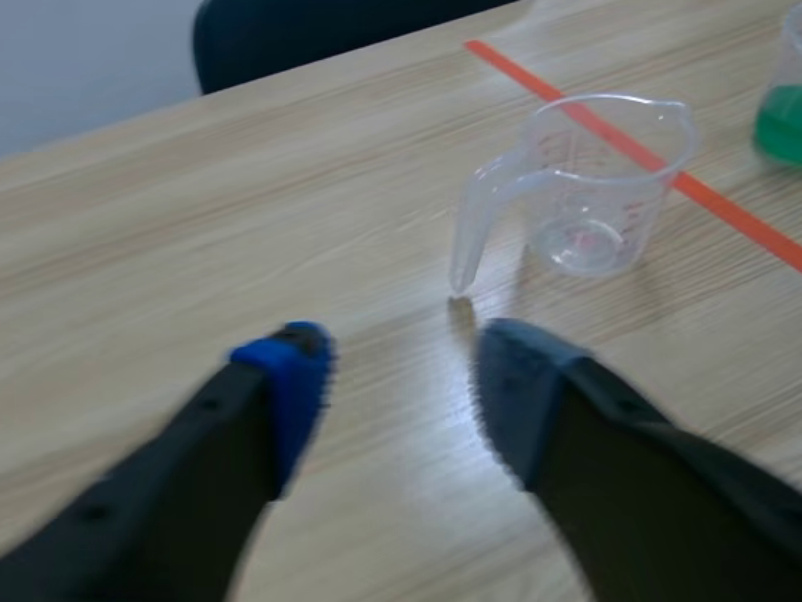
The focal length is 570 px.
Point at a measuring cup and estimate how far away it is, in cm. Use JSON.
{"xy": [590, 197], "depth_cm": 30.1}
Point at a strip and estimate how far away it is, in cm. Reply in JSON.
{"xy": [778, 244], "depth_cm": 36.1}
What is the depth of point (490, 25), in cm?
64.3
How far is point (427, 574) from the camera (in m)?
0.253
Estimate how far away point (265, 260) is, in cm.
41.2
